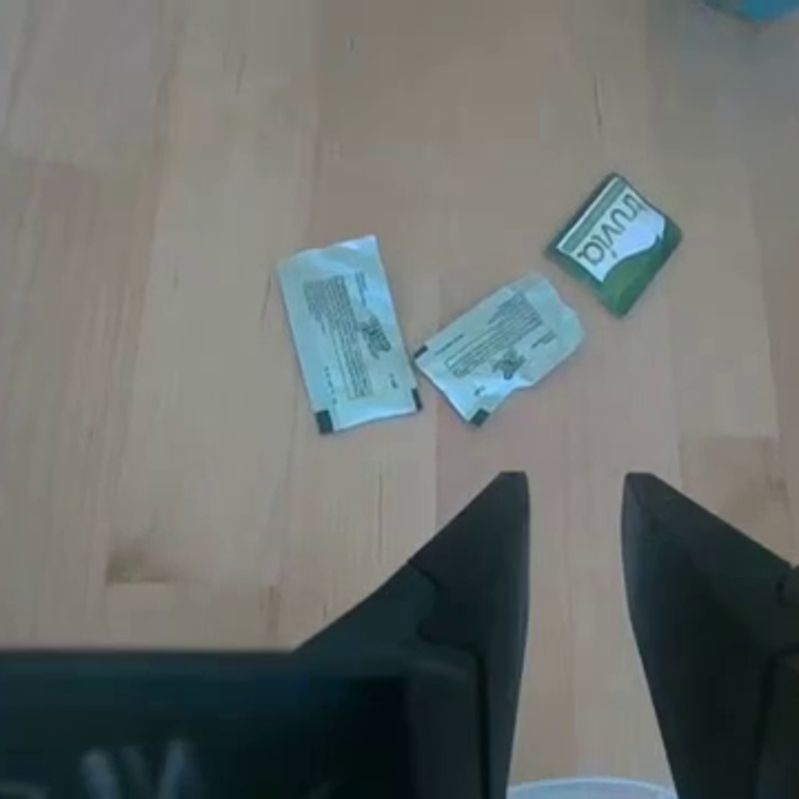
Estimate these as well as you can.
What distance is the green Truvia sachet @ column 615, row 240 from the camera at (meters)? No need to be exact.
The green Truvia sachet @ column 615, row 240 has a depth from the camera of 0.28 m.
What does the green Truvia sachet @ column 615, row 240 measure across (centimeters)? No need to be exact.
From the image, the width of the green Truvia sachet @ column 615, row 240 is estimated at 4 cm.
